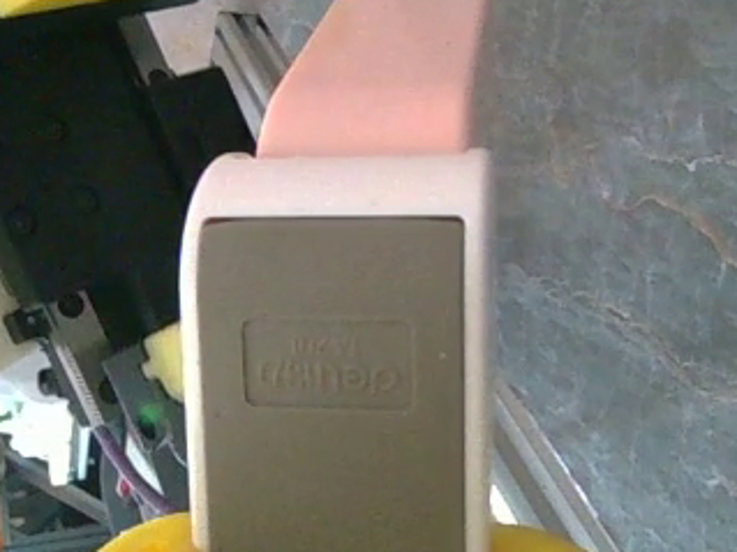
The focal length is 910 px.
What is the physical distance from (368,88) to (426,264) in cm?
2.4

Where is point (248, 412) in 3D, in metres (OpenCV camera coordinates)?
(-0.011, 0.012, 0.082)

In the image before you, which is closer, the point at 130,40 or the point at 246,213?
the point at 246,213

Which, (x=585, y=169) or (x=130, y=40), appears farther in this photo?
(x=585, y=169)

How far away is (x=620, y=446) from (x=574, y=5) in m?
0.153

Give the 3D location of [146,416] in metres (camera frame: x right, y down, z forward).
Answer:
(-0.044, 0.028, 0.180)

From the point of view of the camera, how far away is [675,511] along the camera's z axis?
0.282 m

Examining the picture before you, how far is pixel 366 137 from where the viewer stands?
0.293ft

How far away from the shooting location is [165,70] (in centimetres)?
21.6

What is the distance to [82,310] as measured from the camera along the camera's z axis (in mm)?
190

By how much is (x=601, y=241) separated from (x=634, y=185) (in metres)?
0.024

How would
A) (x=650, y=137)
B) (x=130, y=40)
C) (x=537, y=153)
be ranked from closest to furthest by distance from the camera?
(x=130, y=40)
(x=650, y=137)
(x=537, y=153)

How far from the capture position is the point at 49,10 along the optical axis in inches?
6.66

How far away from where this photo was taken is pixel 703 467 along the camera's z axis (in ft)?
0.890

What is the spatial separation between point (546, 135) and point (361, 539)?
0.272 metres

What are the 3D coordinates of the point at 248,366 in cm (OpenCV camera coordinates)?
(-1.1, 0.8, 8.2)

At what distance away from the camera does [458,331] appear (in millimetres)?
79

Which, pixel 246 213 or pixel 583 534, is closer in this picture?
pixel 246 213

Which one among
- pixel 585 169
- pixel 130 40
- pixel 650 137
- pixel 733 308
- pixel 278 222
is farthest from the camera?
pixel 585 169

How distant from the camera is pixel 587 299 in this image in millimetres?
316

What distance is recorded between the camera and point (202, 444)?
0.273ft

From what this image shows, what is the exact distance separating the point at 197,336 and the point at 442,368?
0.073 ft

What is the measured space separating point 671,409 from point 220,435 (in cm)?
22.8
